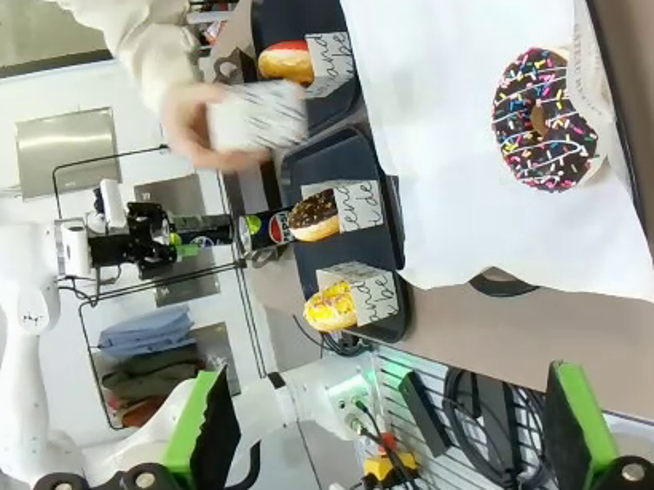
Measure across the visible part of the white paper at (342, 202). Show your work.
Actual size ≈ 5.6 cm
Opposite edges: (342, 181), (342, 230)
Size in the image = 230 − 181 = 49 px
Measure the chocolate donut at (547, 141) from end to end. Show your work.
Actual size ≈ 8.6 cm
Opposite edges: (515, 62), (567, 189)
Size in the image = √((567 − 515)² + (189 − 62)²) = 137 px
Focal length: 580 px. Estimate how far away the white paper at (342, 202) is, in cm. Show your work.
Distance = focal length × actual size ÷ size in the image = 580 × 5.6 ÷ 49 = 66.3 cm
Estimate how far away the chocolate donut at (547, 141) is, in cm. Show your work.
Distance = focal length × actual size ÷ size in the image = 580 × 8.6 ÷ 137 = 36.4 cm
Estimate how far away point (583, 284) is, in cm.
36.4
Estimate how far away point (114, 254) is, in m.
0.822
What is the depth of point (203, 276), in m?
3.877
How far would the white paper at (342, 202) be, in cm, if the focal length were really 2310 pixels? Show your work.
Distance = focal length × actual size ÷ size in the image = 2310 × 5.6 ÷ 49 = 264.0 cm
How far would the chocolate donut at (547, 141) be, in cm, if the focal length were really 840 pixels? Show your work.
Distance = focal length × actual size ÷ size in the image = 840 × 8.6 ÷ 137 = 52.7 cm
